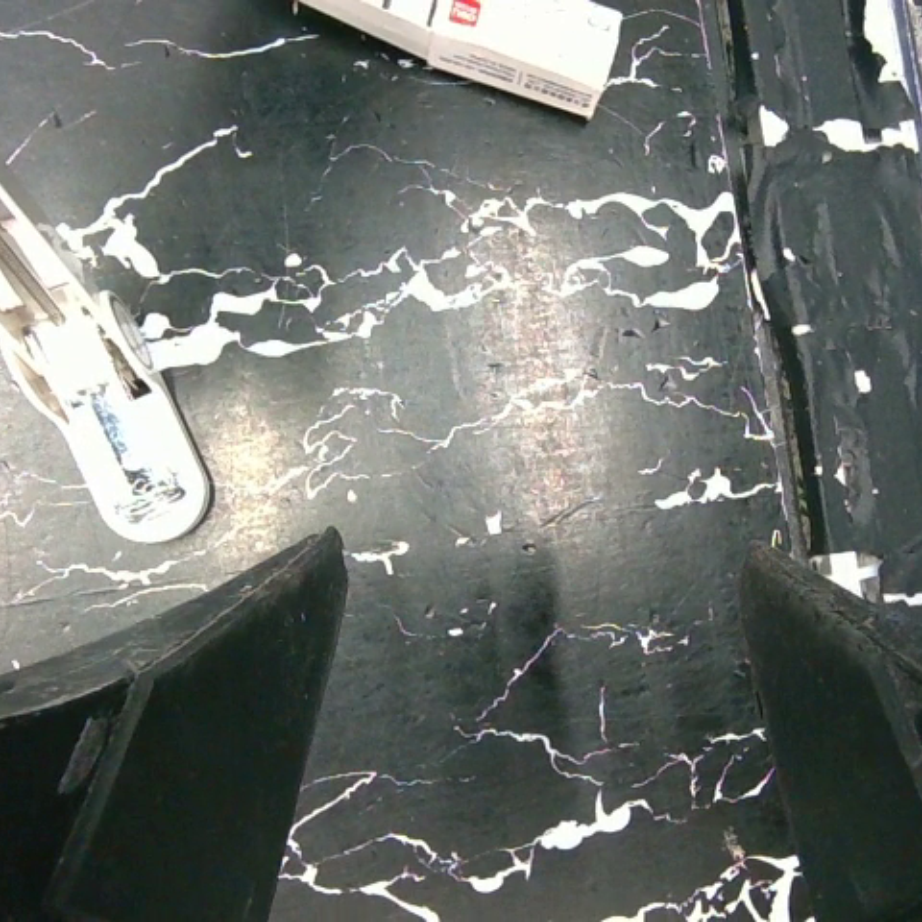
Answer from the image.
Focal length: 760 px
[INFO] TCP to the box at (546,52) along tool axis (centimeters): 15.6
